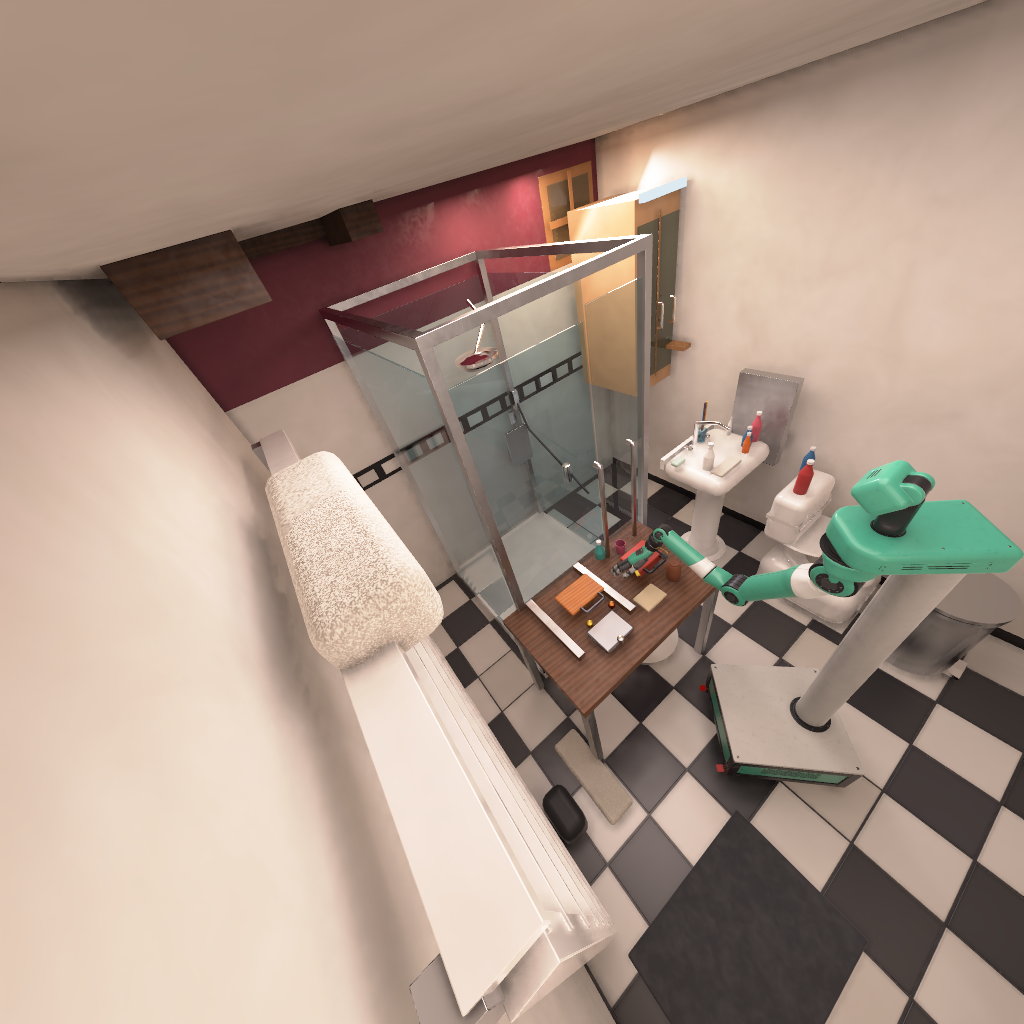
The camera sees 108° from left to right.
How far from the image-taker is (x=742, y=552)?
9.304ft

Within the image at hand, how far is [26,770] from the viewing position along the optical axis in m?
0.255

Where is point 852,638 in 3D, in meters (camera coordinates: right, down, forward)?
(1.203, 0.447, 1.304)

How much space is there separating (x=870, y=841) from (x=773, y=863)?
1.425 ft

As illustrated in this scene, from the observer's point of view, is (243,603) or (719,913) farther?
(719,913)

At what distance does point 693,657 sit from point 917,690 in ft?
3.557

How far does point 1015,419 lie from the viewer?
159.2cm

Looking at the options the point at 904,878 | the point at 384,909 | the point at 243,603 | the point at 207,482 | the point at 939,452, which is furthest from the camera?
the point at 939,452

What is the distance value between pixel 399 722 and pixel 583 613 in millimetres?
1418

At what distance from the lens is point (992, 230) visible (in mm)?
1388

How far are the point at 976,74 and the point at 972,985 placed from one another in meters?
3.190

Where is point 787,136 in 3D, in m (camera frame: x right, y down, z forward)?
(1.251, -1.705, 1.677)

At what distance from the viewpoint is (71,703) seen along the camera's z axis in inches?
12.19

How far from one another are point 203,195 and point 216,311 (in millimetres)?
734

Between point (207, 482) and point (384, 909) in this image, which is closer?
point (384, 909)

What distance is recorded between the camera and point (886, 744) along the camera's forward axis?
1.850 metres

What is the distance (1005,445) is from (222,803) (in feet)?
9.459

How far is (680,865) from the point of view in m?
1.708

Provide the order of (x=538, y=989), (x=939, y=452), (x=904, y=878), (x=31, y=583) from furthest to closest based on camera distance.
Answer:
(x=939, y=452) → (x=904, y=878) → (x=538, y=989) → (x=31, y=583)

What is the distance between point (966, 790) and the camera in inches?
65.99

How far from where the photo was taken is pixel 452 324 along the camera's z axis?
1.071 metres

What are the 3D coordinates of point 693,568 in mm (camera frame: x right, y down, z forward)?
(777, 242, 1580)

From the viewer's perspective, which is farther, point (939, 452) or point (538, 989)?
point (939, 452)
